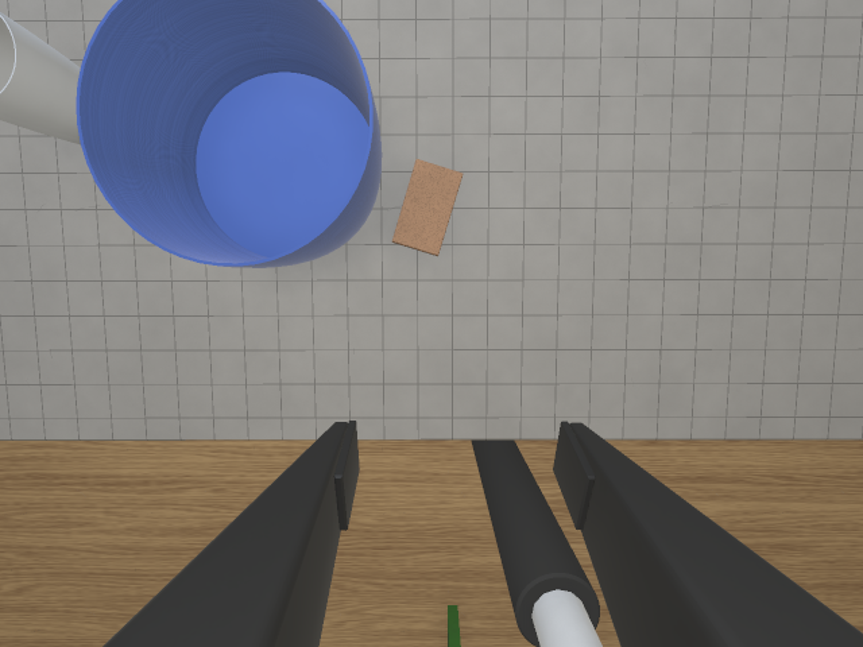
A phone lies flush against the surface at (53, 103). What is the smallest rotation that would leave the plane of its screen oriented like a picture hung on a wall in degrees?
3
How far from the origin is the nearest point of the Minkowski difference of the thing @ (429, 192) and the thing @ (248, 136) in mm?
26
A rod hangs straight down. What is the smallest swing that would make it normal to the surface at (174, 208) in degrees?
84
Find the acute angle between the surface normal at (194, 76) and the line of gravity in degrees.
83
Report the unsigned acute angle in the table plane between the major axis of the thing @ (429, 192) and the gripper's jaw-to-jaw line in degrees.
74
